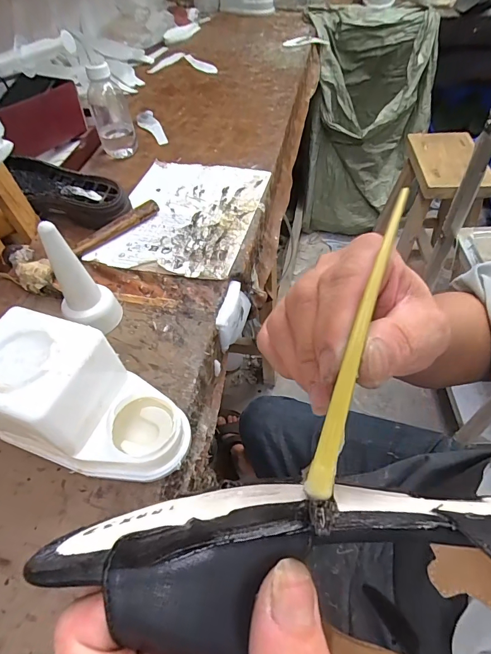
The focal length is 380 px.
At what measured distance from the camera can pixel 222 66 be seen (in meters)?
1.09

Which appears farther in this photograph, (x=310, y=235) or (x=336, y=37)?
(x=310, y=235)

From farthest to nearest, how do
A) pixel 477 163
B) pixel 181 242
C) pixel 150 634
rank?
pixel 477 163, pixel 181 242, pixel 150 634

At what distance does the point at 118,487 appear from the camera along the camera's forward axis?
1.249 feet

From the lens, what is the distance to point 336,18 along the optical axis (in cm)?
127.8

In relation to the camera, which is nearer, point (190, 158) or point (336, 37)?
point (190, 158)

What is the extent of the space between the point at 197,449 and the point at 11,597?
8.52 inches

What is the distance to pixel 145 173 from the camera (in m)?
0.74

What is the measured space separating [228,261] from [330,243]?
110.0 cm

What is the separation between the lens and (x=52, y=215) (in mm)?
637

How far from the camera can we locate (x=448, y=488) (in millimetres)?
444

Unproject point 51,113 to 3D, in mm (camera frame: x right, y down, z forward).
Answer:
(-411, -451, 809)

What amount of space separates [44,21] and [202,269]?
907 mm

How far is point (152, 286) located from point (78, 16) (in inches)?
39.76

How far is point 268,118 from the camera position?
0.84m

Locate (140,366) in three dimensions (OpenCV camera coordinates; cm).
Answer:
(-12.9, 4.9, 46.9)

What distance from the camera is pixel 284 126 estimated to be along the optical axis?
829 millimetres

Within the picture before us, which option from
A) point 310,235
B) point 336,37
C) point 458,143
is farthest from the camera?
point 310,235

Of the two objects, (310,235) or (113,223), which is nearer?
(113,223)

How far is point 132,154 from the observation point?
0.79 m

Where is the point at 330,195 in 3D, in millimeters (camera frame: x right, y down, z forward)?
(332, -514, 1482)

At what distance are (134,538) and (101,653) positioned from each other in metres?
0.03

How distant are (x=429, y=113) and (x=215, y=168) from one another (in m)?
1.01
